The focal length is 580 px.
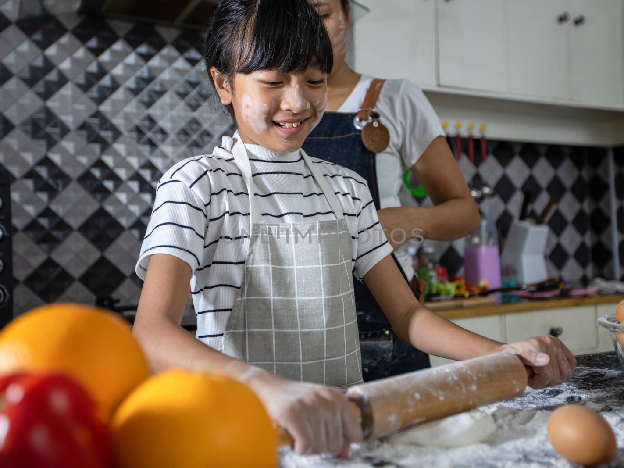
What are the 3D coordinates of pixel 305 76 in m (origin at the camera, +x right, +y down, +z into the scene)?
(-0.01, -0.23, 0.86)

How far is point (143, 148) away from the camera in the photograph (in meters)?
2.04

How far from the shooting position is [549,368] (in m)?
0.71

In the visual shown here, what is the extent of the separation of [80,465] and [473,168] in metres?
2.55

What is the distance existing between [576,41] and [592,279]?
1189mm

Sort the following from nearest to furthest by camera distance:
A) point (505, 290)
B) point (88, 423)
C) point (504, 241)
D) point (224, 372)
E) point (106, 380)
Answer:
point (88, 423) → point (106, 380) → point (224, 372) → point (505, 290) → point (504, 241)

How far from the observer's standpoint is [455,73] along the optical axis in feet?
7.40

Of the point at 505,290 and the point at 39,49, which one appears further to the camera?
the point at 505,290

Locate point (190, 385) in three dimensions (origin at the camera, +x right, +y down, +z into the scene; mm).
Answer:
(-75, 93, 358)

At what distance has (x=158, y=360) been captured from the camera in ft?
2.01

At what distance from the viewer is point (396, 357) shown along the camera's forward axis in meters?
1.24

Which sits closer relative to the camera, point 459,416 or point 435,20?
point 459,416

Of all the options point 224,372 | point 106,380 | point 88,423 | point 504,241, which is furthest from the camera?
point 504,241

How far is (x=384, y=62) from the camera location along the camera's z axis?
2.12 m

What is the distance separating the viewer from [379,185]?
133 centimetres

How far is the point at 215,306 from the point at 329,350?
7.1 inches

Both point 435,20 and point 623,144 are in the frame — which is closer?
point 435,20

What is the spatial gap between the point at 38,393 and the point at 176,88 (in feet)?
6.30

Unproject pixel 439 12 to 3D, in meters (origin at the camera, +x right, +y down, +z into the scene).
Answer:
(0.49, -0.85, 2.22)

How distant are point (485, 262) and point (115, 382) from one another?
2.25m

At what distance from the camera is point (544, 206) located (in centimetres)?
285

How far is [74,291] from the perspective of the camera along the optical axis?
192 cm

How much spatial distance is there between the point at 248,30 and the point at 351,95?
20.3 inches
